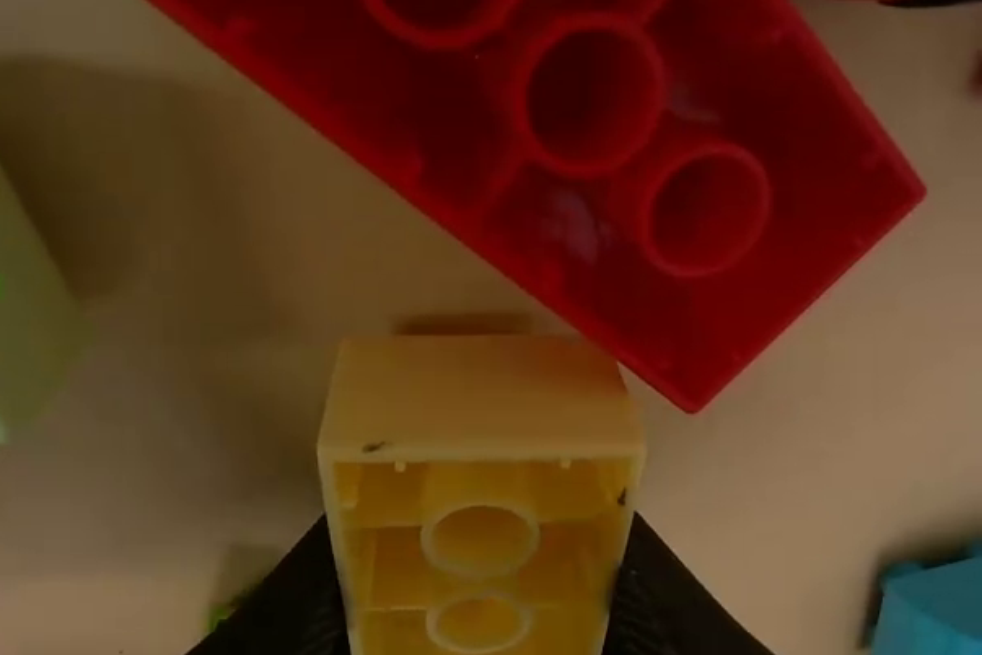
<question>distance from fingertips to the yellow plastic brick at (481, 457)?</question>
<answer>approx 4 centimetres</answer>
